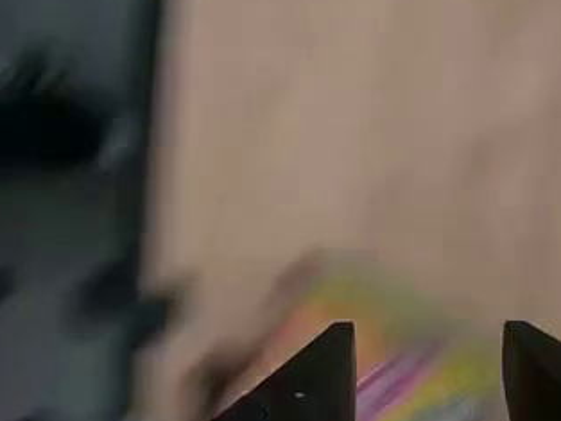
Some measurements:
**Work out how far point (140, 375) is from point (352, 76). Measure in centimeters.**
approx 18.8 cm

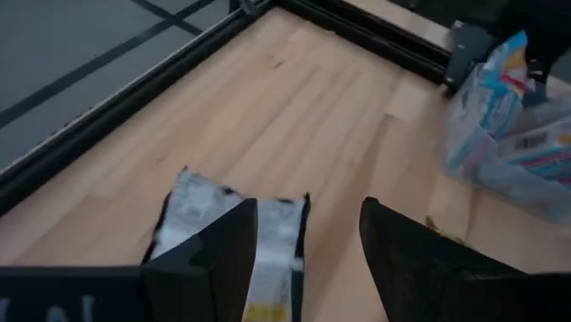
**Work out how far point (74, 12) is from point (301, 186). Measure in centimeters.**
approx 191.2 cm

